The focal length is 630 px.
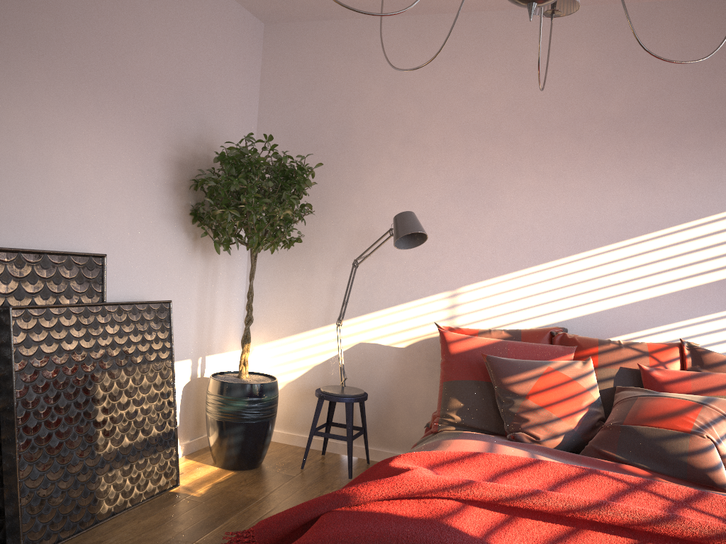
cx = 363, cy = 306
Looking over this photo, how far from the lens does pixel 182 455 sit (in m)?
3.95

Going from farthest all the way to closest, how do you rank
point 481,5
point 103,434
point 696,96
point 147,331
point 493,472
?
point 481,5 > point 696,96 > point 147,331 > point 103,434 > point 493,472

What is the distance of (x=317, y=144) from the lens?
14.0 ft

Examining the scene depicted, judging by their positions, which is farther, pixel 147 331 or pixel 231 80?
pixel 231 80

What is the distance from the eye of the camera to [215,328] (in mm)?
4176

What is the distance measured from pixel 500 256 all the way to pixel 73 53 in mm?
2542

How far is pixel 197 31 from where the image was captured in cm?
369

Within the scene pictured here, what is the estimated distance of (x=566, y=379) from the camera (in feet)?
10.3

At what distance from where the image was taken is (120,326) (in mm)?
3069

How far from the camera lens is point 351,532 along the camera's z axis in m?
1.91

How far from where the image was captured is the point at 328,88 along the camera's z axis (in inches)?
167

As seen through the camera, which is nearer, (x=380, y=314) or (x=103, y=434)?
(x=103, y=434)

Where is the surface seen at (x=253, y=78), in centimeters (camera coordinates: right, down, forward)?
(-75, -157, 431)

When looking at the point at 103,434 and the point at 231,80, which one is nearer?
the point at 103,434

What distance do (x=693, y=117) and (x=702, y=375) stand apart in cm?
147

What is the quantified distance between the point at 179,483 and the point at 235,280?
4.85 feet

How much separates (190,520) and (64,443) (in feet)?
2.30

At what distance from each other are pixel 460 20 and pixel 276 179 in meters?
1.54

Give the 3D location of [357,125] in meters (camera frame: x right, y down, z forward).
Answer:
(-0.04, -1.20, 4.17)

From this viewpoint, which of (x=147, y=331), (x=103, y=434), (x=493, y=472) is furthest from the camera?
(x=147, y=331)

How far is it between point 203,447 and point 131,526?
1.26 metres

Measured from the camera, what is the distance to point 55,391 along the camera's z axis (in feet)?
8.80

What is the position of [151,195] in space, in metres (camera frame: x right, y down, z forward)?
(-1.16, -0.61, 3.45)
